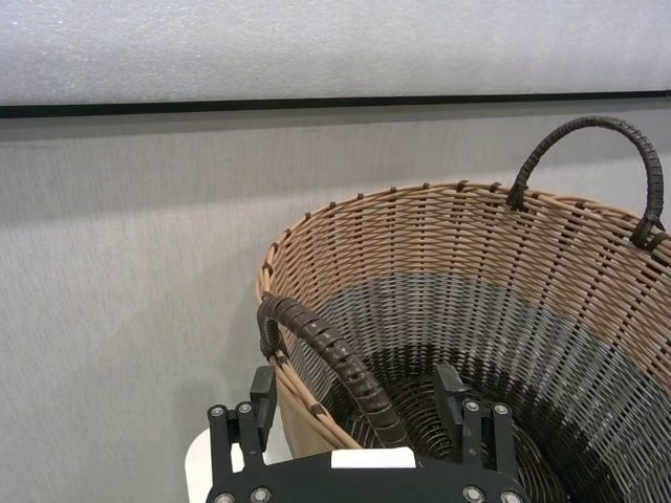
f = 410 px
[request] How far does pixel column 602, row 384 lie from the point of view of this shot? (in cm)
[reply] Pixel column 602, row 384 sits about 41.9 cm away.
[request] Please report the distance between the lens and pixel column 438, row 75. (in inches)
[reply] It's roughly 21.3 in from the lens.
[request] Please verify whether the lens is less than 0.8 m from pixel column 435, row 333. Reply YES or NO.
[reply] YES
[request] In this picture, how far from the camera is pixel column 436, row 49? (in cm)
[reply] Its depth is about 52.2 cm.
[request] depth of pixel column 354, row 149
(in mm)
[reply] It's roughly 570 mm from the lens.
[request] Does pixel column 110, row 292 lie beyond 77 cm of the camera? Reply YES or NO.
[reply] NO
